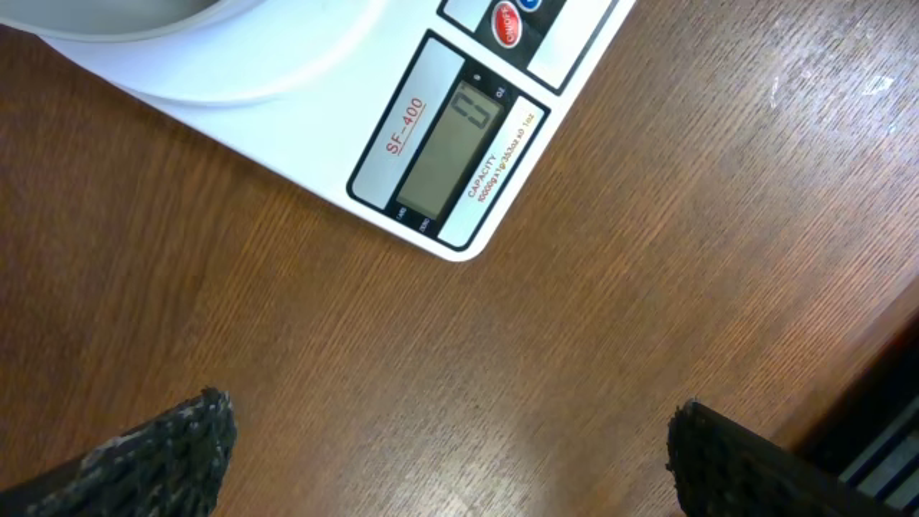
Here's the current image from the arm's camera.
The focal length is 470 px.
> Determine the lateral and vertical displacement of the end effector required to align it with the display at [470, 114] in the gripper's own frame. [centimeters]
Slide 0.4 centimetres right and 4.3 centimetres up.
> Depth estimate for the display at [470, 114], please. [centimeters]
About 17.9 centimetres.
